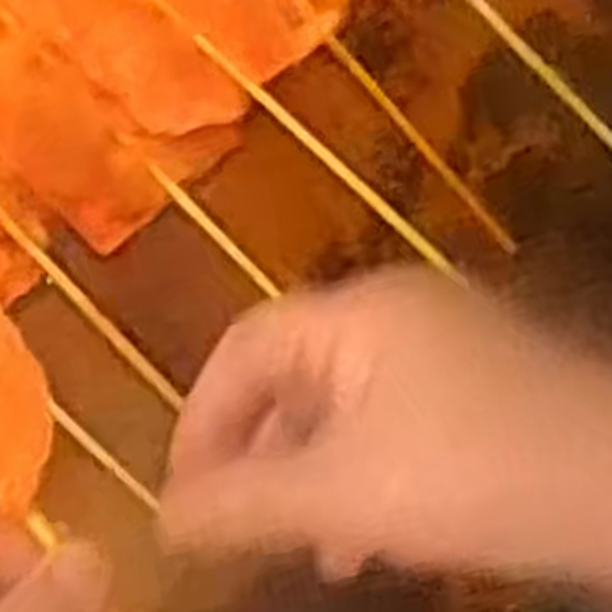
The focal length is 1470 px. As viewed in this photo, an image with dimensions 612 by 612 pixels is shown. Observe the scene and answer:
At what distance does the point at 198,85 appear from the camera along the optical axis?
0.537 metres

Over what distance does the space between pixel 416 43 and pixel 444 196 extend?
60mm

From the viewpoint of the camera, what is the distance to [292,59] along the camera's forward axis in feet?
1.806

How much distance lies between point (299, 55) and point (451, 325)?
22.9 cm

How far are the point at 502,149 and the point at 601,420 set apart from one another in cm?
23.3

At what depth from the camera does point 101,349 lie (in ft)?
1.678

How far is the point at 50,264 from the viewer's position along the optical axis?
517mm

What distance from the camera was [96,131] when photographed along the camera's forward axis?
0.533 meters

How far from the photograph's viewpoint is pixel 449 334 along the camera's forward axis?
1.138 feet

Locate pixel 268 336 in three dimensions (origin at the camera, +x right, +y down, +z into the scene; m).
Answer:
(-0.010, 0.008, 0.372)

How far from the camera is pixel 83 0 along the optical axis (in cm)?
53.9

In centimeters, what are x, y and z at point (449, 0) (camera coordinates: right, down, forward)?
(5.3, -11.4, 56.2)

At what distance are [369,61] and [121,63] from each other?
9.3 centimetres

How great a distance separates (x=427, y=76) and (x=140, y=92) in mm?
108

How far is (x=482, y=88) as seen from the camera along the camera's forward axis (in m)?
0.558

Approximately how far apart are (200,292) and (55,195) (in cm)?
6.3

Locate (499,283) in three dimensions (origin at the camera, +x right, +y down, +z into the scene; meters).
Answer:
(0.069, -0.008, 0.543)

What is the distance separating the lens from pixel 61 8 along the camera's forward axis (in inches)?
21.23
